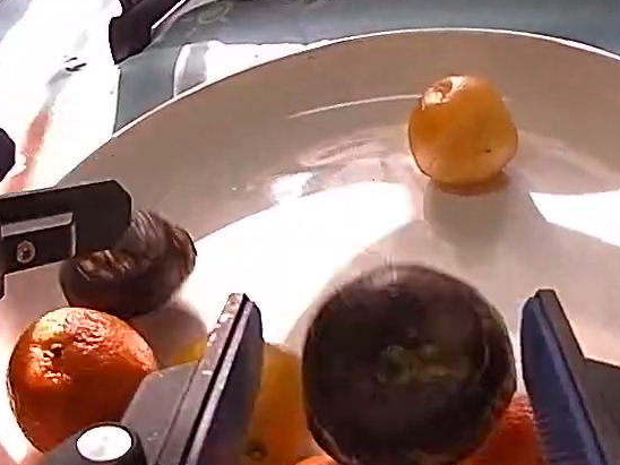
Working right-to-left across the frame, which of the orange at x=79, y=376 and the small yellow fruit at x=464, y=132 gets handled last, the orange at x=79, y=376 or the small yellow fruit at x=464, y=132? the orange
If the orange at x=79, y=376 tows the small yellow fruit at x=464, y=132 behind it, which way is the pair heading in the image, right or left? left
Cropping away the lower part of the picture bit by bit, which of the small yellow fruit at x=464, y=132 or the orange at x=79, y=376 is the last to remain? the small yellow fruit
